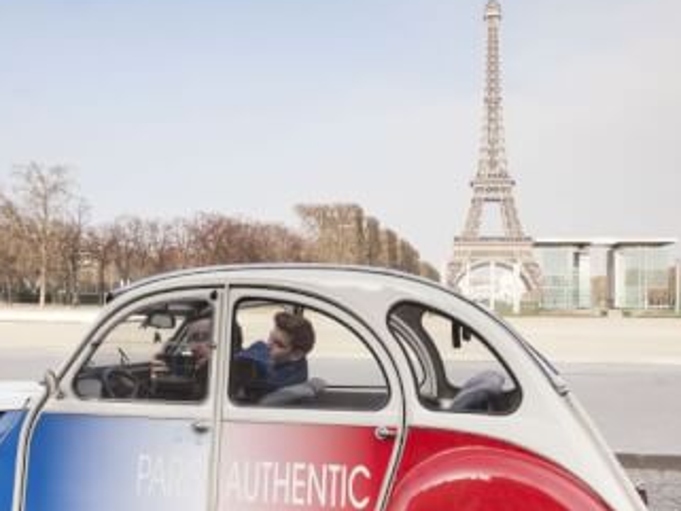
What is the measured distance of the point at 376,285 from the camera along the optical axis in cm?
411

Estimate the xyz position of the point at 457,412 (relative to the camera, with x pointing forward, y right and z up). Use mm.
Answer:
(3972, 458, -618)

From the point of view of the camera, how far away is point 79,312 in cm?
5963

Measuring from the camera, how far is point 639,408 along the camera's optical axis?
12439 millimetres

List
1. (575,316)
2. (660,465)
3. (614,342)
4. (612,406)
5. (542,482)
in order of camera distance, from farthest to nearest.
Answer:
(575,316), (614,342), (612,406), (660,465), (542,482)

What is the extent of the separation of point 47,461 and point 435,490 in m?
1.63

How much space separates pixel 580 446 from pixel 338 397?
3.34ft

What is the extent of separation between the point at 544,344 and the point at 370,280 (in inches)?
1012

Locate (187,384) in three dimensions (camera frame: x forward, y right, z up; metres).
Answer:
(4.18, -0.64, -0.54)

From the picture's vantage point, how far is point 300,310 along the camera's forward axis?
421 centimetres

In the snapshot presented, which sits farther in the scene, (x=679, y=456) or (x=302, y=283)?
(x=679, y=456)

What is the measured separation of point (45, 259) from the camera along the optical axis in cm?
7248

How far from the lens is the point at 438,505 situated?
377 centimetres

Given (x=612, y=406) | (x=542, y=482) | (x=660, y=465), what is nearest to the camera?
(x=542, y=482)

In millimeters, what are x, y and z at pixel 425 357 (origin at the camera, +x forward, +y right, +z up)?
(4426, 370, -446)

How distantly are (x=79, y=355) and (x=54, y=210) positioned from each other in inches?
2917

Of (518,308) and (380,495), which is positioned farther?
(518,308)

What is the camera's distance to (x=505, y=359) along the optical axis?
400 cm

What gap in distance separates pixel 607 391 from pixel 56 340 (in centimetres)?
1690

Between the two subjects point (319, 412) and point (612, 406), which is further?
point (612, 406)

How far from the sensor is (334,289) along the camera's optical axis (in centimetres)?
412

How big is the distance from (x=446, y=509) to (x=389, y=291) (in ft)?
2.92

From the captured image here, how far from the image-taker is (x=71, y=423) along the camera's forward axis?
420 centimetres
